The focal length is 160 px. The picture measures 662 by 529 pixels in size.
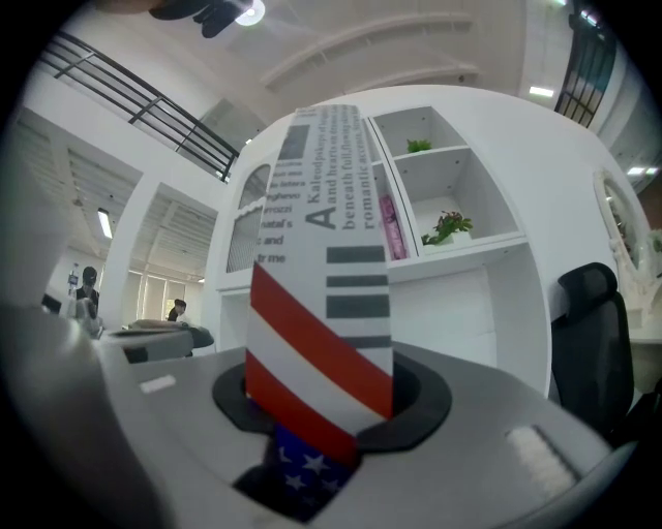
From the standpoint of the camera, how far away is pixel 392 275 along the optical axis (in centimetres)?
40.9

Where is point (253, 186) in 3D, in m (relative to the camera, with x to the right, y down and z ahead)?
(-0.365, -0.344, 0.638)

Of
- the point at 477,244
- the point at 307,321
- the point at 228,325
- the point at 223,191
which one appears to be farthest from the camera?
the point at 223,191

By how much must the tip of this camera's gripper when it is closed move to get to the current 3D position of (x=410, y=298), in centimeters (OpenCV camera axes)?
(28.2, 8.1, 41.1)

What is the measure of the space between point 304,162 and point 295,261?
0.182 ft

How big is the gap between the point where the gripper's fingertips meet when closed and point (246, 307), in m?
0.671

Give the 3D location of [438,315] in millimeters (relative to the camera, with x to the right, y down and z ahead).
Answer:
(360, 189, 462)

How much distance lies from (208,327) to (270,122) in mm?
3857

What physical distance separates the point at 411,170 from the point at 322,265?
548mm

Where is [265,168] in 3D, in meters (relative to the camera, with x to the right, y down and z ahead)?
(-0.318, -0.433, 0.641)

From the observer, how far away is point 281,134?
1.475 metres

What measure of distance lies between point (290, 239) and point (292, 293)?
0.074ft

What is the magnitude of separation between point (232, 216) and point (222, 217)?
116.6 centimetres

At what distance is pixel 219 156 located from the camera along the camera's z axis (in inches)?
75.77

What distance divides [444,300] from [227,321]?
817 millimetres

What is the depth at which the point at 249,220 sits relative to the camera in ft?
1.858

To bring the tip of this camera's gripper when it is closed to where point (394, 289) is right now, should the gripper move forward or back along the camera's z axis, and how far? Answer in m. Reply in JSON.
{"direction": "forward", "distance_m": 0.441}

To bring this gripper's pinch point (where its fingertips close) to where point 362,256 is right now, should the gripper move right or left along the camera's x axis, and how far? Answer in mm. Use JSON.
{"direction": "right", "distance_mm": 19}

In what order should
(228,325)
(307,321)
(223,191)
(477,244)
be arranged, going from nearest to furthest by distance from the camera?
(307,321), (477,244), (228,325), (223,191)

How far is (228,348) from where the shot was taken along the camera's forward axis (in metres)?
0.499

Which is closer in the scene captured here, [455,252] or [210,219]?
[455,252]

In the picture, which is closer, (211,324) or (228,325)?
(228,325)

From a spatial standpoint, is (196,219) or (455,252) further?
(196,219)

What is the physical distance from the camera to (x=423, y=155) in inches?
15.00

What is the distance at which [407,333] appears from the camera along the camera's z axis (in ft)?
1.604

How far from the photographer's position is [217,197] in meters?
1.635

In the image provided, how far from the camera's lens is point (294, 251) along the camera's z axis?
0.202ft
